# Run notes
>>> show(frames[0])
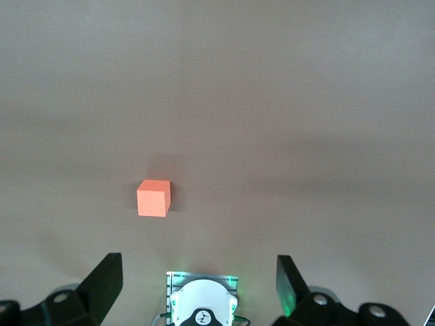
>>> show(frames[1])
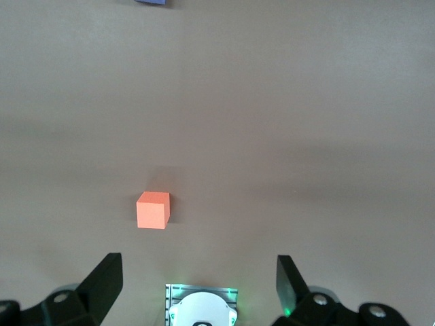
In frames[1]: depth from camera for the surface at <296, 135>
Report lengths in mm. 573
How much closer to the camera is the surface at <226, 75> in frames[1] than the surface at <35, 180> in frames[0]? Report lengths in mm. 84
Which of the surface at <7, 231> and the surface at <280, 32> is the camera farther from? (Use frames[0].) surface at <7, 231>
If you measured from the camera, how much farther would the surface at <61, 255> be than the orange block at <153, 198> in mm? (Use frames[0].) 126
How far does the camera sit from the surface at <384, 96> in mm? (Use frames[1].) 544
